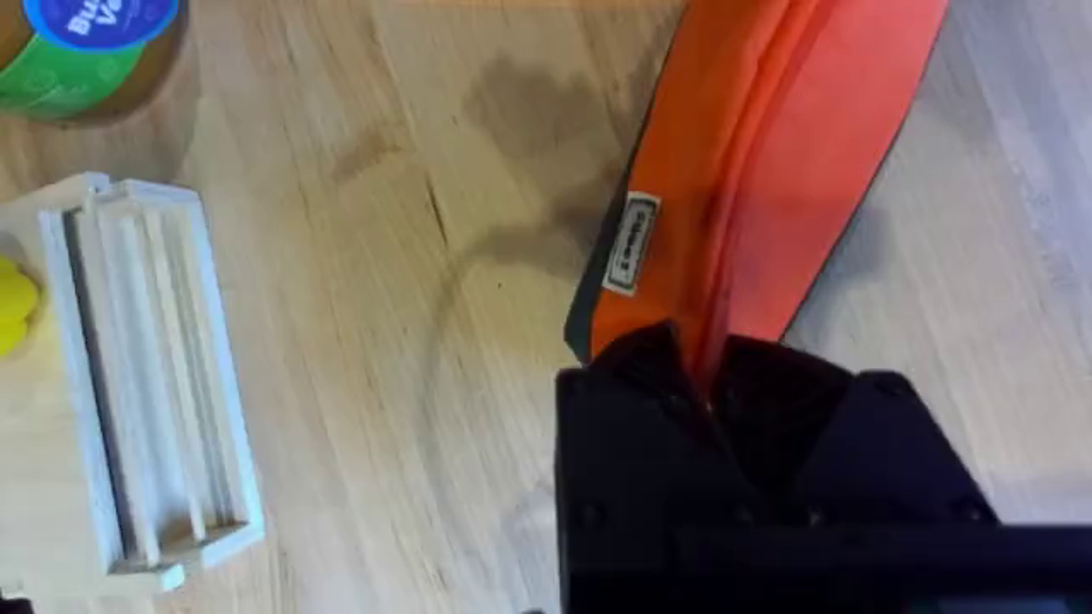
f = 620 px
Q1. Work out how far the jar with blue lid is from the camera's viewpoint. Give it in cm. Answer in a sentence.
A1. That's 27.0 cm.

